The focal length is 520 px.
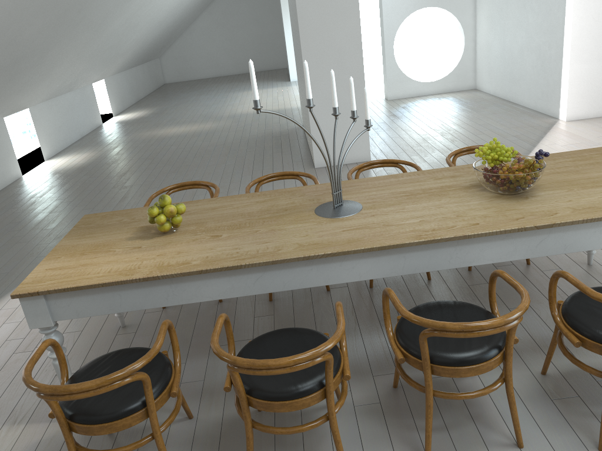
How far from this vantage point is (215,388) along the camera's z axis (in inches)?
111

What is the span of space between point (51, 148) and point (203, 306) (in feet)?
22.3

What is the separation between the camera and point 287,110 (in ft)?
34.5

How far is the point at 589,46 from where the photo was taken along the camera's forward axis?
679 centimetres

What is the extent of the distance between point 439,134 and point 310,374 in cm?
580

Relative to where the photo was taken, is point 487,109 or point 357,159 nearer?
point 357,159

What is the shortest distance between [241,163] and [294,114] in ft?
10.5

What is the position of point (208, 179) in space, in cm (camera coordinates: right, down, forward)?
(-116, -38, 656)

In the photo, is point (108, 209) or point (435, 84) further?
point (435, 84)

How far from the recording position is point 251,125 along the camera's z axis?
9.48 meters

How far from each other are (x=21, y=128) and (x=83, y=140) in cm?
1261

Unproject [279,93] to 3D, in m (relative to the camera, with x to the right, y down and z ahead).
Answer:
(-0.53, -2.87, 12.88)

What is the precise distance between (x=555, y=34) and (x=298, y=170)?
402 cm

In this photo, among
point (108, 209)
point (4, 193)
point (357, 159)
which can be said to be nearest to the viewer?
point (108, 209)

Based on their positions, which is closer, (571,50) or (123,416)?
(123,416)

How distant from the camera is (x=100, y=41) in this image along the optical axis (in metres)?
8.92

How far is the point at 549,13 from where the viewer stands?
7.18 metres

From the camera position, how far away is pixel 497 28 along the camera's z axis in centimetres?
893

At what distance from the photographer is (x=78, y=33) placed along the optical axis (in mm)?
7352

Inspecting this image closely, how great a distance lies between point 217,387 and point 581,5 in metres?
6.56

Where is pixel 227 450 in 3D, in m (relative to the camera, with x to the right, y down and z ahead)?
(-0.34, 1.11, 2.40)

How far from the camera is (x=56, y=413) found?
2001 millimetres

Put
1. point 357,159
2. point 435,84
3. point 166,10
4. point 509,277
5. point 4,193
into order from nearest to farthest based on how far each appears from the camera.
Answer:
point 509,277 < point 357,159 < point 4,193 < point 435,84 < point 166,10
